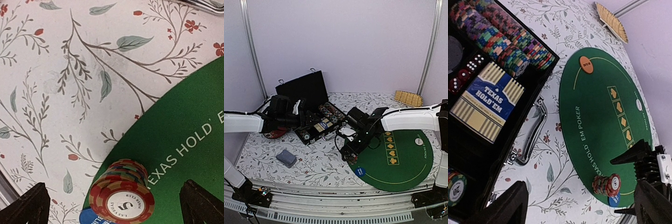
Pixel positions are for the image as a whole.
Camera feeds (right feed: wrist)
**What left-right and up-down translation of the end effector aligns it with the orange button at 586,64, leaving depth alone in m? Answer in JSON. Count left and down as positive.**
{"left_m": -0.011, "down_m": -0.021}

**How far forward, along the gripper's axis, is the orange button at 586,64 from the tips of the jaws in m? Answer in JSON.**
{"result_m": 0.343}

